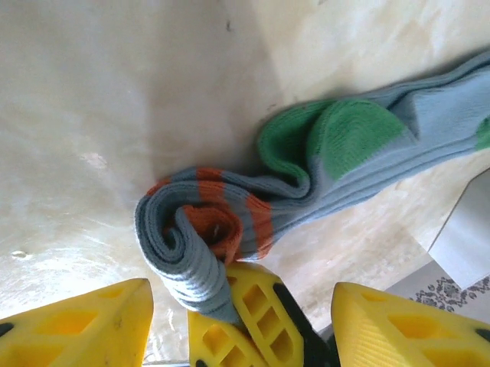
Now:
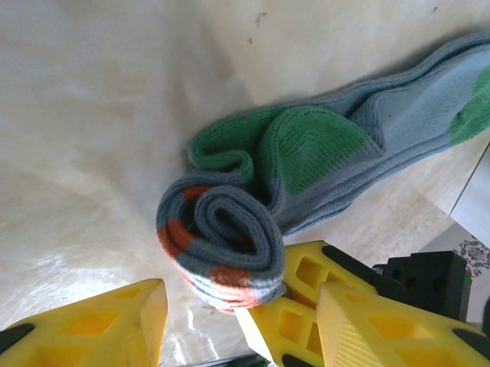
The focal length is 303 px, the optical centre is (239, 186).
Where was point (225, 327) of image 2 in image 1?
hidden
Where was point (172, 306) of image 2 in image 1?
[161, 306]
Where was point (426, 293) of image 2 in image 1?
hidden
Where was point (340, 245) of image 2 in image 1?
[317, 269]
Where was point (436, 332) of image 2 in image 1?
on the gripper
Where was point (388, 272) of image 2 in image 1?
hidden
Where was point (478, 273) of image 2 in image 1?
[451, 310]
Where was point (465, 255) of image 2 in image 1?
[441, 292]
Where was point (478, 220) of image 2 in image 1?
[453, 260]
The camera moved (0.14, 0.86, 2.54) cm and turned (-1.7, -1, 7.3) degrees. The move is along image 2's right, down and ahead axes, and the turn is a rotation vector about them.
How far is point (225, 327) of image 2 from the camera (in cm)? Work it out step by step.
Match in image 1: hidden, so can't triangulate
Estimated depth ~ 26.0 cm
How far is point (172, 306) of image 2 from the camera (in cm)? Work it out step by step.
Match in image 1: (161, 306)
Lens distortion: small
Corrected for the turn = (161, 306) rotated by (1.7, 1, -7.3) degrees = (183, 304)
Parallax in x = 183 - 172 = 11 px
Pixels from centre = 183 - 239 = -56 px
Depth = (focal length * move right - pixels from centre * move ahead) / parallax = (303 * 0.14 - (-56) * 2.54) / 11 = (42.42 - (-142.24)) / 11 = 184.66 / 11 = 16.8 cm
